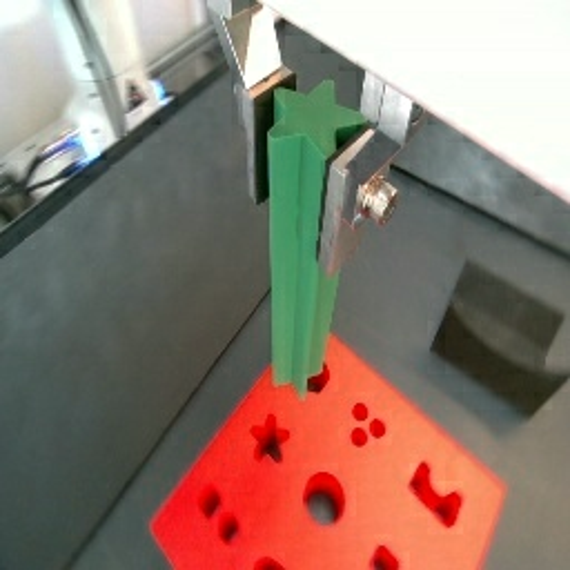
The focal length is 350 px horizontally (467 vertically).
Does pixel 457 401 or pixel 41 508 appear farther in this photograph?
pixel 457 401

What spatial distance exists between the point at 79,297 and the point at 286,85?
308 millimetres

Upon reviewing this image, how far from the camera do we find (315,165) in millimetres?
119

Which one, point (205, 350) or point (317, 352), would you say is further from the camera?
point (205, 350)

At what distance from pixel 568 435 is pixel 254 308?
38.0 cm

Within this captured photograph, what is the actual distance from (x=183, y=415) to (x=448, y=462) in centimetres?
28.7

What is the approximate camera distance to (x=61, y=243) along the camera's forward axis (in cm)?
34.4

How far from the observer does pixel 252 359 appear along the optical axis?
445mm

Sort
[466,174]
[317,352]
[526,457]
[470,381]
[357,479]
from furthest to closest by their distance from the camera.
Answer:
1. [466,174]
2. [470,381]
3. [526,457]
4. [357,479]
5. [317,352]

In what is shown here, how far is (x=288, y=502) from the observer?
0.317 meters

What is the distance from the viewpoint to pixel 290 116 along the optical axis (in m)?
0.125

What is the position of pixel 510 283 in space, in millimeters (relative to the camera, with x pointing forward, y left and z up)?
(442, -298, 3)

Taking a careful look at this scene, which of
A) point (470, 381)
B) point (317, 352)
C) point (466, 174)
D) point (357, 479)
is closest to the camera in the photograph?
point (317, 352)

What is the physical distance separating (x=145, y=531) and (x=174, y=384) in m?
0.117

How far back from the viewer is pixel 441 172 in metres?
0.571

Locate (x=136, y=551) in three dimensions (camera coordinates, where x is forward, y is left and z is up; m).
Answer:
(0.347, 0.142, -0.199)

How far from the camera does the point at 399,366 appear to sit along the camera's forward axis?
0.433 m

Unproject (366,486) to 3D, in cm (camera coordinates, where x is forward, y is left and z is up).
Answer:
(32.0, -8.1, -13.8)

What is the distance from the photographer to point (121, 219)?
0.379 m

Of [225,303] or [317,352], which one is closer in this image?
[317,352]

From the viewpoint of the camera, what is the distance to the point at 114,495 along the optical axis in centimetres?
36.7

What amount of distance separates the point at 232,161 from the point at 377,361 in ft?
0.886

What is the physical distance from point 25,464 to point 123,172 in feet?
0.773
